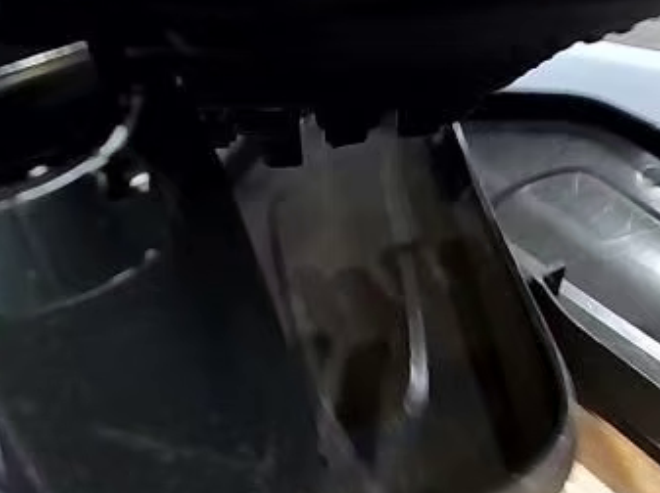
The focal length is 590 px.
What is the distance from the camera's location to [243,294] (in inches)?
2.64

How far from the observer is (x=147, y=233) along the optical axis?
0.06 meters

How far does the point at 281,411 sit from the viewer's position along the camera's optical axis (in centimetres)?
7.2

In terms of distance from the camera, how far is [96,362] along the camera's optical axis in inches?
2.43

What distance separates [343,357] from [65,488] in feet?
0.29

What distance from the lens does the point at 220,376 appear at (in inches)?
2.63

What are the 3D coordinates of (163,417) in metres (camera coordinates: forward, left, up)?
(0.066, 0.019, -0.020)

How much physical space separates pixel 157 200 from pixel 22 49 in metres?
0.02

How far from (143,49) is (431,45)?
0.098 feet

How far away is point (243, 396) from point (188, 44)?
0.04 m

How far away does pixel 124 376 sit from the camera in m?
0.06

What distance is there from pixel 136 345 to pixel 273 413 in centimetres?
1.9

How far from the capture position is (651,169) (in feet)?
0.84

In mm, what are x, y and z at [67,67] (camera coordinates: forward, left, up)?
(57, 26, 18)

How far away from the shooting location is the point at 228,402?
6.8cm

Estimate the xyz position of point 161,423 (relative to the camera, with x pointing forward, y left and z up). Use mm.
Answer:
(67, 20, -20)

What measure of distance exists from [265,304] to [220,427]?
16 millimetres

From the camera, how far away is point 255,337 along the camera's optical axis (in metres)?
0.07
